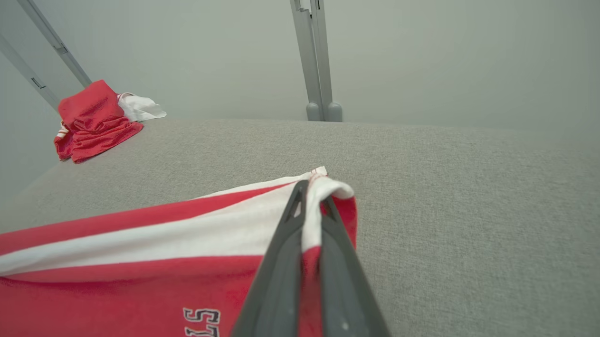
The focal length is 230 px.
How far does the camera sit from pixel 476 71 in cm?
48.0

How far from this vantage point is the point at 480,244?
0.606 feet

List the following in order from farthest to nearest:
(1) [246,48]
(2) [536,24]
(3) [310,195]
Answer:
(1) [246,48], (2) [536,24], (3) [310,195]

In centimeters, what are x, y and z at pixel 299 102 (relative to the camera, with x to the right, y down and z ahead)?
(-0.2, -19.5, 69.4)

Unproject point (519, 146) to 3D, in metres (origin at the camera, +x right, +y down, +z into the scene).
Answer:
(0.252, -0.025, 0.260)

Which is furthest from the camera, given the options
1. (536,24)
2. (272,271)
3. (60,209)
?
(536,24)

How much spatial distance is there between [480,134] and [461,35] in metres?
0.282

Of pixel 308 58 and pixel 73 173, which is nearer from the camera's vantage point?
pixel 73 173

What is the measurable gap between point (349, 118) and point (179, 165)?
48.1 centimetres

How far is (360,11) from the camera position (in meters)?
0.482

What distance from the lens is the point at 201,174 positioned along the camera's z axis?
314mm

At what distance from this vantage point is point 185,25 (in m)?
0.645

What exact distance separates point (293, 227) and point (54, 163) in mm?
1045

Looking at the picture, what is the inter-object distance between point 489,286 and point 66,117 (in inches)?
26.34

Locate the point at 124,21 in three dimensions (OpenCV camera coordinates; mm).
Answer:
(-545, -458, 705)

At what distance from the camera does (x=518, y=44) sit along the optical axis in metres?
0.423

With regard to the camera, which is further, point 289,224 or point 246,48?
point 246,48

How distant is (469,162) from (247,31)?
1.916 ft

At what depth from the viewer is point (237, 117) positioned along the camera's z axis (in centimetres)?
82.4

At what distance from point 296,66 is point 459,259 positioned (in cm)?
57.1

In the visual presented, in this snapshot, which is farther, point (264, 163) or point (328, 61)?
point (328, 61)

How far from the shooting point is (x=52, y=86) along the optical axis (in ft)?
2.475

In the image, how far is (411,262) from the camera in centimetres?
18.4
